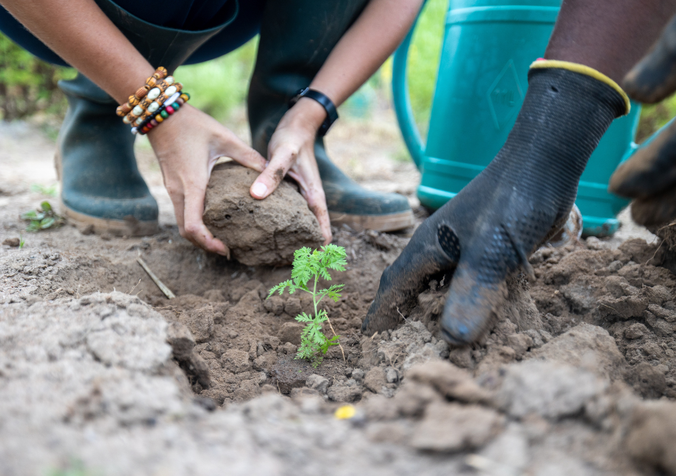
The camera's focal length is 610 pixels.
Using depth, how far is the black gardening glove at (x=504, y=203) from the soil crumb at (x=258, y=217)? Answer in a sentence.
The real-world distance between the black gardening glove at (x=504, y=203) and the soil crumb at (x=258, y=217) is approximately 23 centimetres.
Set the gripper width for the soil crumb at (x=258, y=217): how wide is it? Answer in a sentence.
To fit around the soil crumb at (x=258, y=217), the fingers should spread 12 centimetres.
Check which of the beaded bracelet at (x=162, y=113) and the dark green rubber boot at (x=101, y=167) is farther from the camera. Answer in a sentence.
From the camera's viewpoint, the farther of the beaded bracelet at (x=162, y=113) and the dark green rubber boot at (x=101, y=167) is the dark green rubber boot.
Is the black gardening glove at (x=504, y=203) nearer to the camera than the soil crumb at (x=258, y=217), or the other way round? Answer in a sentence.
When the soil crumb at (x=258, y=217) and the black gardening glove at (x=504, y=203) are compared by distance to the camera, the closer is the black gardening glove.
